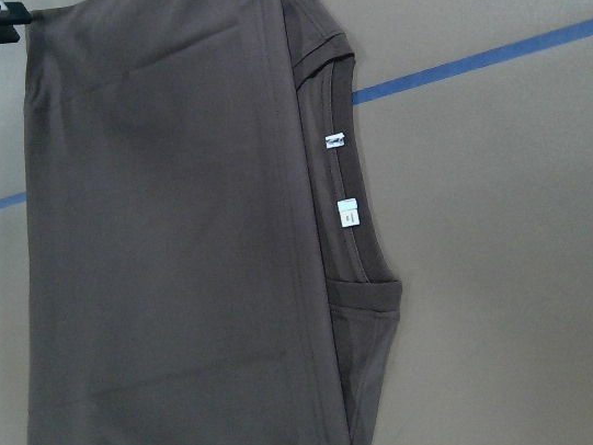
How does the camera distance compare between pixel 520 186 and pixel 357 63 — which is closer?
pixel 520 186

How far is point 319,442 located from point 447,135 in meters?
0.219

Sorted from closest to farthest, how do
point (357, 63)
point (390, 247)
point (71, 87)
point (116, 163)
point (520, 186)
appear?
point (520, 186)
point (390, 247)
point (357, 63)
point (116, 163)
point (71, 87)

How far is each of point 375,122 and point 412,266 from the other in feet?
0.340

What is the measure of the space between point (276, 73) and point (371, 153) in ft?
0.339

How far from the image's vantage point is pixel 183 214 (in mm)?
416

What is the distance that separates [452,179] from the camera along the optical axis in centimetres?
32.4

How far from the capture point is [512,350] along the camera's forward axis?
297 millimetres

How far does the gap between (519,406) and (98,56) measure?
1.514 feet

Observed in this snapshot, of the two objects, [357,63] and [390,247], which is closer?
[390,247]

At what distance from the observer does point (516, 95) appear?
0.312 m

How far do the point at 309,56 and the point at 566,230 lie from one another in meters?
0.215

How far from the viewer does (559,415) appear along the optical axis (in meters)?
0.282

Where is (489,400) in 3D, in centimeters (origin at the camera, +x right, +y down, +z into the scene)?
(11.2, 10.4, 29.9)

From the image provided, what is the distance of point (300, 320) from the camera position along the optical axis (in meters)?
0.357

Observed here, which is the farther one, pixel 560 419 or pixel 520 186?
pixel 520 186

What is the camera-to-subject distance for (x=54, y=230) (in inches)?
18.99

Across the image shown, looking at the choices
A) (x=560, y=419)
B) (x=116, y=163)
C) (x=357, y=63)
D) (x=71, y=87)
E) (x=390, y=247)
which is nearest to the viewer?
(x=560, y=419)

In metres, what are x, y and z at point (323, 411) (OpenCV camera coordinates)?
(0.018, 0.125, 0.341)

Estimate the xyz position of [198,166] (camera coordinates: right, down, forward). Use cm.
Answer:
(-8.0, -4.6, 41.5)

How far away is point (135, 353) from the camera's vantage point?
1.372 ft

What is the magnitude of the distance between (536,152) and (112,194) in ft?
1.132

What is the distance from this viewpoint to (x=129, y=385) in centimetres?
41.6
